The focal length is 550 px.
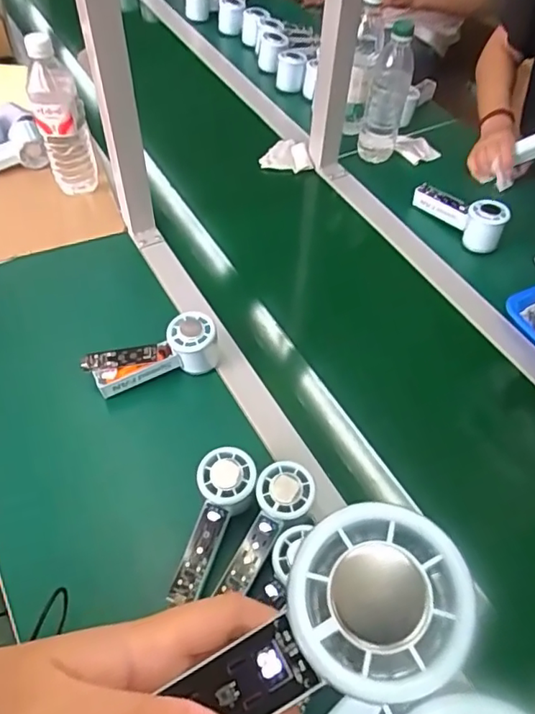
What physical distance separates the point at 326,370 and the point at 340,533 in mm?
1059

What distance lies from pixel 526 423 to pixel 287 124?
29.64 inches

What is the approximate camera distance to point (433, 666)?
16.3 cm

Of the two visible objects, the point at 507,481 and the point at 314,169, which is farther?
the point at 314,169

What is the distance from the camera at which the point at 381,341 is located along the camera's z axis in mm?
1178

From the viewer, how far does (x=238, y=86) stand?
1.201 metres

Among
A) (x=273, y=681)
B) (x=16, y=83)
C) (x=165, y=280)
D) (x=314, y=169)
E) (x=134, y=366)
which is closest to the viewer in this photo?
(x=273, y=681)

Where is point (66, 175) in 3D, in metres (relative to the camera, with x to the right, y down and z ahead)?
(-0.305, -0.274, 0.838)

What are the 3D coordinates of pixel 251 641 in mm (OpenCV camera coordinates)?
(-5, 96, 186)

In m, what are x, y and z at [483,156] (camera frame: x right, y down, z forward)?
(0.356, -0.330, 0.911)

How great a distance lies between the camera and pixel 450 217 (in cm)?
83.9

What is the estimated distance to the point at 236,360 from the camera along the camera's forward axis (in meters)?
0.684

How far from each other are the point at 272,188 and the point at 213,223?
13.2 centimetres

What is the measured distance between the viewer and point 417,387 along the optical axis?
1137 millimetres

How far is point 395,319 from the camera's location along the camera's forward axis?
3.774ft

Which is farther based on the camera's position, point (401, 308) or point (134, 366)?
point (401, 308)

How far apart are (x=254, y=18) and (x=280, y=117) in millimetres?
212

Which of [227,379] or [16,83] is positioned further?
[16,83]

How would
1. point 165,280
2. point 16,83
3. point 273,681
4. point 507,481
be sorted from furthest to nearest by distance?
1. point 16,83
2. point 165,280
3. point 507,481
4. point 273,681

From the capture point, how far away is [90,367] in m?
0.634

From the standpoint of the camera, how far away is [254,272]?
105.7 centimetres

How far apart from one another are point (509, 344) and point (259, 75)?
2.479 feet

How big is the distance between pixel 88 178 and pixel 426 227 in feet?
1.744
